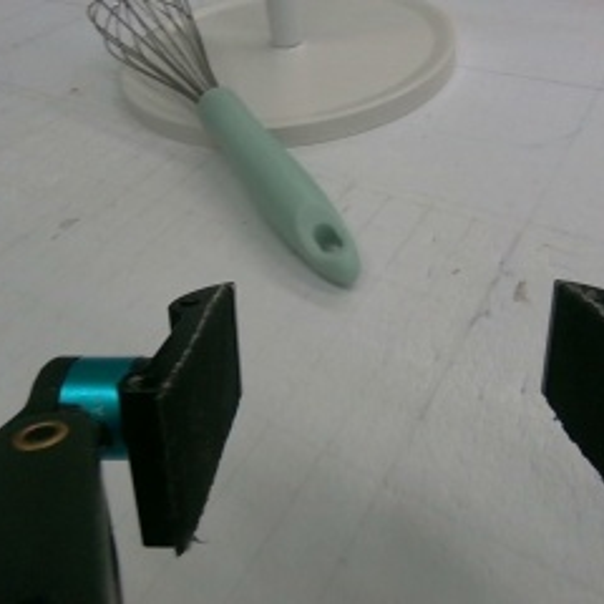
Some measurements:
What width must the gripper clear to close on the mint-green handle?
approximately 2.4 cm

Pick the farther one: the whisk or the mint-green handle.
the whisk

